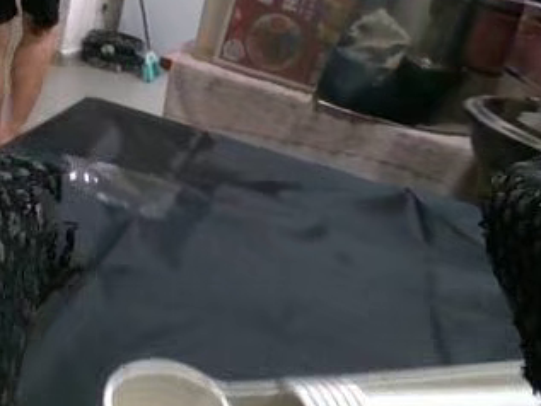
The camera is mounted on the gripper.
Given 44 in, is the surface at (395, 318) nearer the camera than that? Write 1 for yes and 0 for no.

1

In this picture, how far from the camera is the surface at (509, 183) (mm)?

99 mm.

